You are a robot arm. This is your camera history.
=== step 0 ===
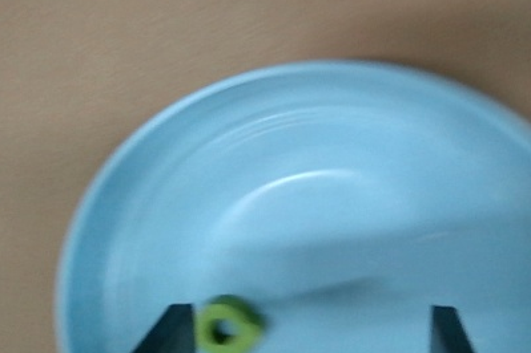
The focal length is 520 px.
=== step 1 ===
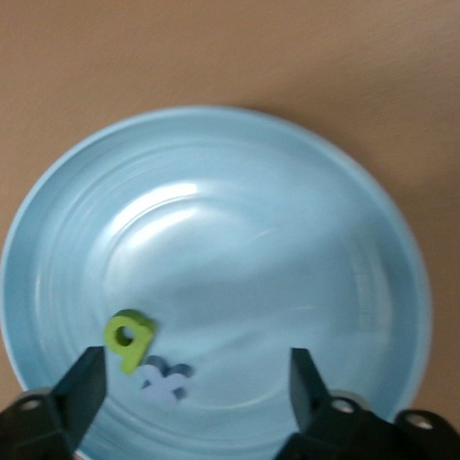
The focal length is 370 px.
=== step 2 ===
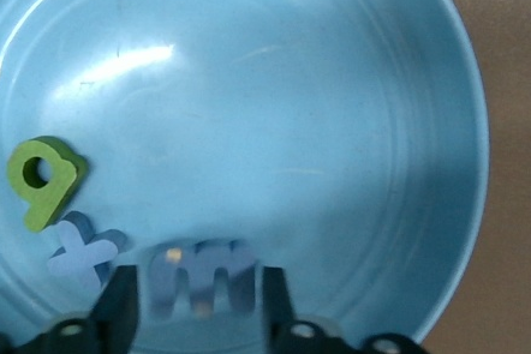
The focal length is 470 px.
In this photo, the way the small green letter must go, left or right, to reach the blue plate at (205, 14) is right.
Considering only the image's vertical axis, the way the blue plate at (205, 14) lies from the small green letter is up.
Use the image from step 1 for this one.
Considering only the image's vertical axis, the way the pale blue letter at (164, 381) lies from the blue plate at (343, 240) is down.
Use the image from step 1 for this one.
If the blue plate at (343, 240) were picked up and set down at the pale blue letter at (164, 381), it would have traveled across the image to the left.
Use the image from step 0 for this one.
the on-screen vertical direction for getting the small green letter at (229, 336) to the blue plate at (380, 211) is up
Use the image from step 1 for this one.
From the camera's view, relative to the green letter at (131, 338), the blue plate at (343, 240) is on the right.
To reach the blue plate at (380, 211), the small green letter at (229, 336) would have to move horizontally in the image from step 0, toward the right.
